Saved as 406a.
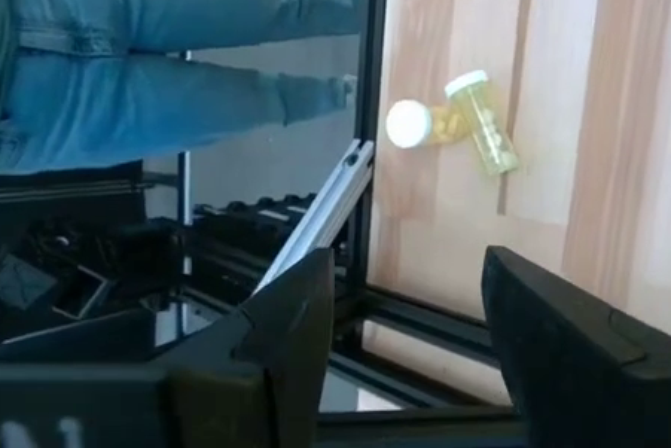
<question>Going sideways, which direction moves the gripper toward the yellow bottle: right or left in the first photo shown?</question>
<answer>Right</answer>
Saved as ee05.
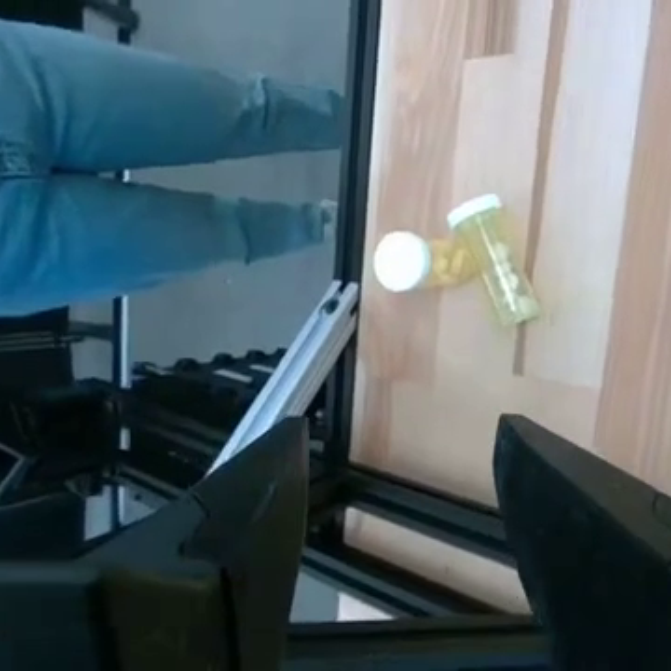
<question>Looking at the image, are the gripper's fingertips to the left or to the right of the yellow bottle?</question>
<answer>Left</answer>
